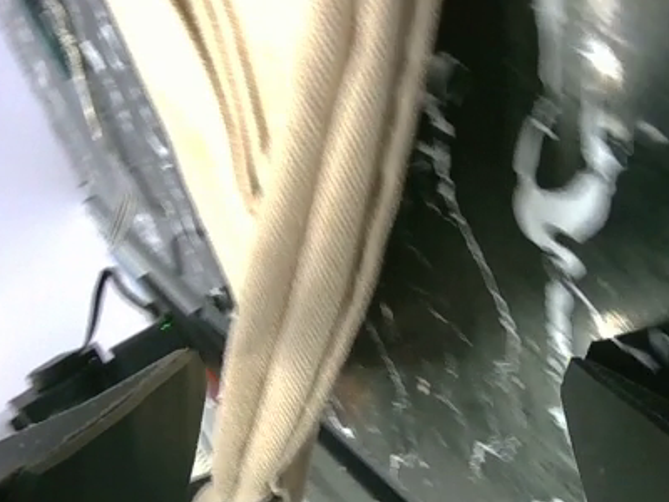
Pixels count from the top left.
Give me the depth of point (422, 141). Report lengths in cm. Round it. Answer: 15
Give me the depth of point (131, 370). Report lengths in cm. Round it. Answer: 54
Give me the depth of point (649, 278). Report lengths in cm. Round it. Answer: 11
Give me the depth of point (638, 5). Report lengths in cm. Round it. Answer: 9
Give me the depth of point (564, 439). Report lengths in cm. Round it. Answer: 16
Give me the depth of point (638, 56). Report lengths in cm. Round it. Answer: 10
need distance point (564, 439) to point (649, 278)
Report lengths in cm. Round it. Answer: 7
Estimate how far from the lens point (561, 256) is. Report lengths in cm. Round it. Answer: 13
